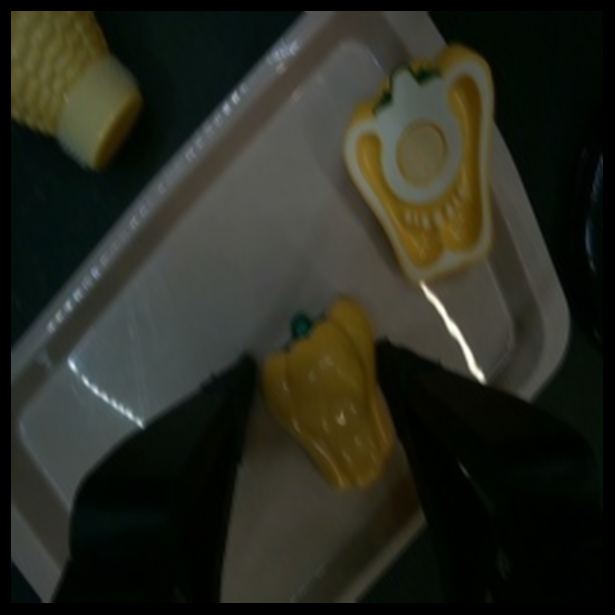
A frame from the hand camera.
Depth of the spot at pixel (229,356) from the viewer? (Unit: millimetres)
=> approximately 153mm
